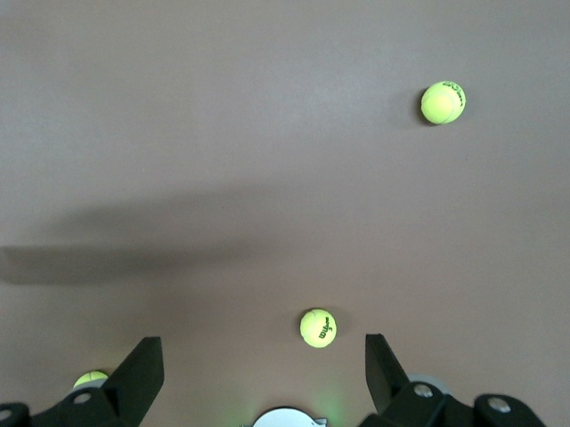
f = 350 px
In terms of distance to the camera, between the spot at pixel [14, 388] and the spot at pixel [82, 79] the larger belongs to the spot at pixel [14, 388].
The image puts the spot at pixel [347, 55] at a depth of 0.577 m.
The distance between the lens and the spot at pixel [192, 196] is 0.628 m.
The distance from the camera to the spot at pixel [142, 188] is 0.623 m.
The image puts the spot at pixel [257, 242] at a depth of 0.650 m.
